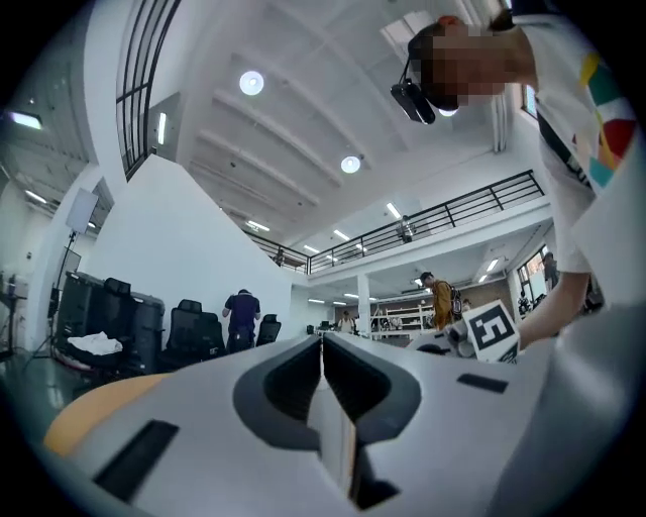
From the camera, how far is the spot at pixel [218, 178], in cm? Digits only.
526.9
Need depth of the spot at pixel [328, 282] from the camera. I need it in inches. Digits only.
216.9
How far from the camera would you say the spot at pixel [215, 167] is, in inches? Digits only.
192.3
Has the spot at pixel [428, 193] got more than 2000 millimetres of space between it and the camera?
Yes
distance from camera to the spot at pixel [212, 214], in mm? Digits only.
2640
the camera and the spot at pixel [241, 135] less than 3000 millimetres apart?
No
